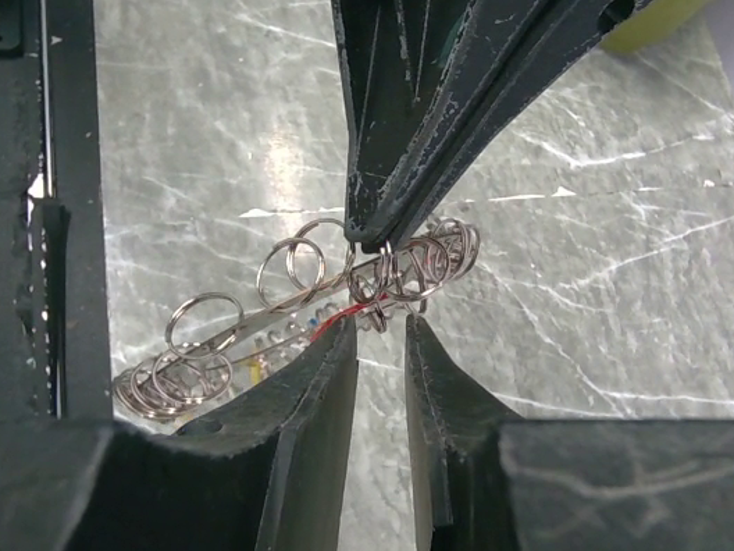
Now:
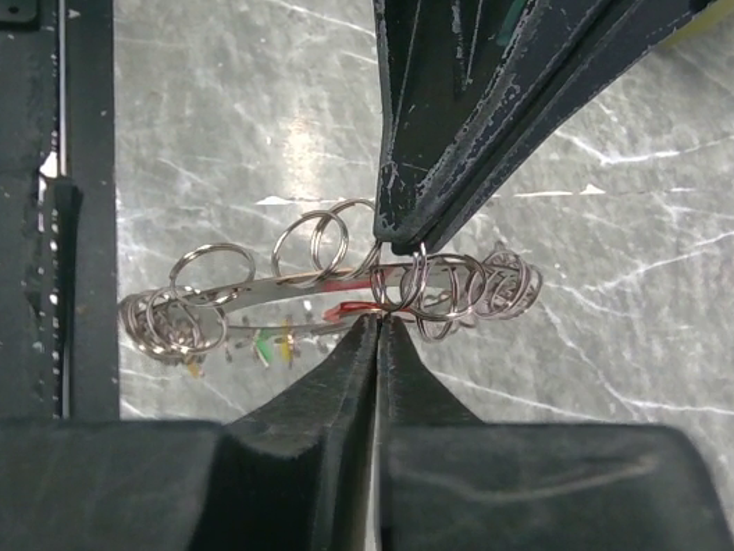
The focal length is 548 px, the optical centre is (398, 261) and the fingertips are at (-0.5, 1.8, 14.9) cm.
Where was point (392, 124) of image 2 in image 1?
[356, 139]
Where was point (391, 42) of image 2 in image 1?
[352, 68]
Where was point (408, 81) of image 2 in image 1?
[368, 100]
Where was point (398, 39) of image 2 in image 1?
[358, 65]
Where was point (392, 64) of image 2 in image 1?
[354, 87]
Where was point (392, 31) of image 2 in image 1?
[353, 58]
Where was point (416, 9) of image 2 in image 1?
[373, 38]
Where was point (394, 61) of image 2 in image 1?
[355, 84]
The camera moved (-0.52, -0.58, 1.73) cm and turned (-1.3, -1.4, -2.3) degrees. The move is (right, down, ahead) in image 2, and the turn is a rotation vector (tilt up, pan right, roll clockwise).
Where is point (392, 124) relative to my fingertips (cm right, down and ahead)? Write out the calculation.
Match in image 1: (356, 139)
Lens distortion: small
Corrected for the turn = (356, 139) rotated by (1.3, 1.4, 2.3) degrees = (374, 125)
Shift in x = 374 − 392 = -18 px
Pixels from centre = 374 − 398 = -24 px
Depth = (focal length × move right − pixels from centre × move ahead) / shift = (548 × (-0.52) − (-24) × 1.73) / (-18) = (-284.96 − (-41.52)) / (-18) = -243.44 / (-18) = 13.5 cm
Right of the camera = (x − centre x) × depth / focal length = (392 − 398) × 13.5 / 548 = -0.1 cm
Down from the camera = (y − centre y) × depth / focal length = (124 − 261) × 13.5 / 548 = -3.4 cm
Offset = (right, down, depth) − fingertips = (-0.1, -3.4, 13.5) − (-0.5, 1.8, 14.9) = (0.4, -5.2, -1.4) cm
Between the fingers? no
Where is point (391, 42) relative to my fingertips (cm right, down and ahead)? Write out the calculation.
Match in image 1: (352, 68)
Lens distortion: small
Corrected for the turn = (352, 68) rotated by (1.3, 1.4, 2.3) degrees = (373, 53)
Shift in x = 373 − 391 = -18 px
Pixels from centre = 373 − 398 = -25 px
Depth = (focal length × move right − pixels from centre × move ahead) / shift = (548 × (-0.52) − (-25) × 1.73) / (-18) = (-284.96 − (-43.25)) / (-18) = -241.71 / (-18) = 13.4 cm
Right of the camera = (x − centre x) × depth / focal length = (391 − 398) × 13.4 / 548 = -0.2 cm
Down from the camera = (y − centre y) × depth / focal length = (42 − 261) × 13.4 / 548 = -5.4 cm
Offset = (right, down, depth) − fingertips = (-0.2, -5.4, 13.4) − (-0.5, 1.8, 14.9) = (0.3, -7.2, -1.5) cm
Between the fingers? no
